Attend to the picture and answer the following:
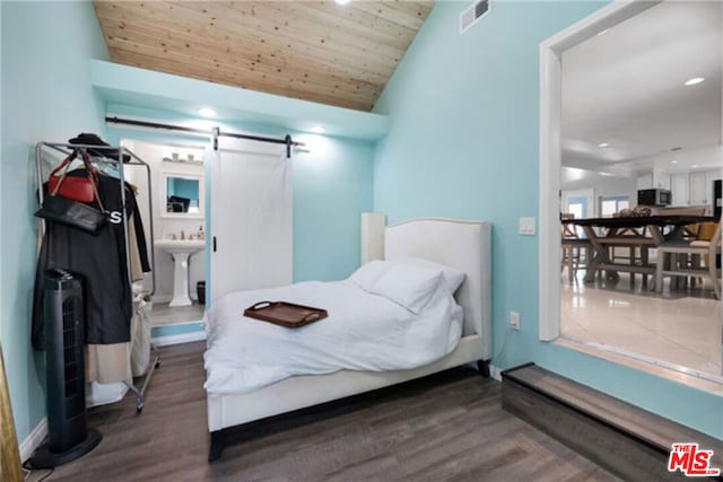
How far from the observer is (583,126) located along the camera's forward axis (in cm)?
497

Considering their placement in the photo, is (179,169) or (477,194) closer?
(477,194)

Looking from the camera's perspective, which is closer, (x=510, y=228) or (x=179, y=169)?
(x=510, y=228)

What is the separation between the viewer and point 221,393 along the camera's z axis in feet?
4.98

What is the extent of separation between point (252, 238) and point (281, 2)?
91.3 inches

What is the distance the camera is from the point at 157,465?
148cm

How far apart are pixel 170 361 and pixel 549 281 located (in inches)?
124

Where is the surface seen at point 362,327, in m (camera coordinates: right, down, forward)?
(0.00, 0.54, 1.88)

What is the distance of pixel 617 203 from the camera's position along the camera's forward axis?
331 inches

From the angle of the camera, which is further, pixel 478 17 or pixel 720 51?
pixel 720 51

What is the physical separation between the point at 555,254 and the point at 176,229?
15.8 ft

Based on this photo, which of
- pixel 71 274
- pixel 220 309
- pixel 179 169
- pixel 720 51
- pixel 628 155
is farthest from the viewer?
pixel 628 155

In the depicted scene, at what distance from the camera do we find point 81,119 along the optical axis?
7.50 ft

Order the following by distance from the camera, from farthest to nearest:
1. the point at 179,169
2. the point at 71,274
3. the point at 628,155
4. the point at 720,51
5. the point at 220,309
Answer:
the point at 628,155, the point at 179,169, the point at 720,51, the point at 220,309, the point at 71,274

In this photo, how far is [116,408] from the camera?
199cm

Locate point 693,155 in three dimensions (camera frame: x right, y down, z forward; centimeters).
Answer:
(694, -180, 632)

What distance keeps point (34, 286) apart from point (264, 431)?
4.97 ft

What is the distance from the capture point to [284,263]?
359 cm

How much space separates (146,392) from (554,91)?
3.50 m

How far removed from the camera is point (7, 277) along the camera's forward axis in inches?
56.8

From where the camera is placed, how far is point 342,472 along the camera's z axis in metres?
1.43

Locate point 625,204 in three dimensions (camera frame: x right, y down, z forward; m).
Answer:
(7.20, -0.99, 8.24)

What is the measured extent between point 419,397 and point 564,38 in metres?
2.51
